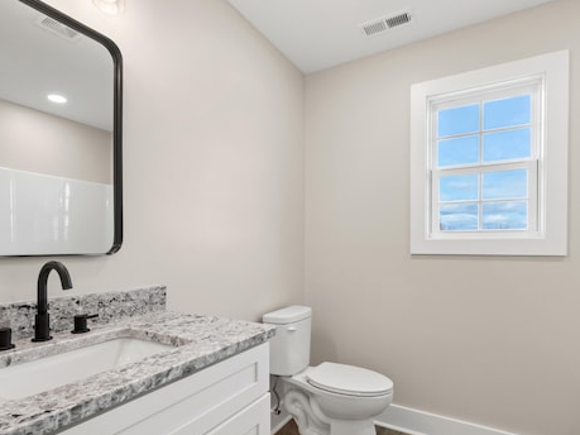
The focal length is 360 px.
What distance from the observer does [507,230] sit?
2203 mm

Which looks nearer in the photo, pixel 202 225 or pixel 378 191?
pixel 202 225

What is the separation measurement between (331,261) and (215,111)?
134 cm

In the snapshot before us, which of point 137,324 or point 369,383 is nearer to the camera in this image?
point 137,324

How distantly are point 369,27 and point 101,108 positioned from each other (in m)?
1.68

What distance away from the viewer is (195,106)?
1.77m

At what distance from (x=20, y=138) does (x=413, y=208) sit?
208cm

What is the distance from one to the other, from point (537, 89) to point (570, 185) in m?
0.60

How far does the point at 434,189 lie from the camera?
2420 millimetres

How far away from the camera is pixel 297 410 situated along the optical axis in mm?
2138

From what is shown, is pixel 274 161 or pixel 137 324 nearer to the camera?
pixel 137 324

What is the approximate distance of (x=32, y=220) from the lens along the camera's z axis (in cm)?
111

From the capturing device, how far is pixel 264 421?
3.82 ft

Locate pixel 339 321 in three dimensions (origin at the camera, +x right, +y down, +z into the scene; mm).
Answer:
(352, 762, 2581)

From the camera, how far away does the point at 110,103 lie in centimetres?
135

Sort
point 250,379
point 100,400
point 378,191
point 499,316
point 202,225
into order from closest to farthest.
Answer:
1. point 100,400
2. point 250,379
3. point 202,225
4. point 499,316
5. point 378,191

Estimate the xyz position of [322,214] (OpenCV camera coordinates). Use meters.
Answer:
(0.24, -0.02, 2.70)

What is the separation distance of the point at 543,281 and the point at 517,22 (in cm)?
148

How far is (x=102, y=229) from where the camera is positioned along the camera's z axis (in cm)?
130

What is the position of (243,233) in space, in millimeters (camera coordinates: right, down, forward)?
(-279, 96, 2083)

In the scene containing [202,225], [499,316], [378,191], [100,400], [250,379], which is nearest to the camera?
[100,400]

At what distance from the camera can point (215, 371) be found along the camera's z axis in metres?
0.97

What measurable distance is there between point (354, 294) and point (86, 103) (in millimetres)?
1979
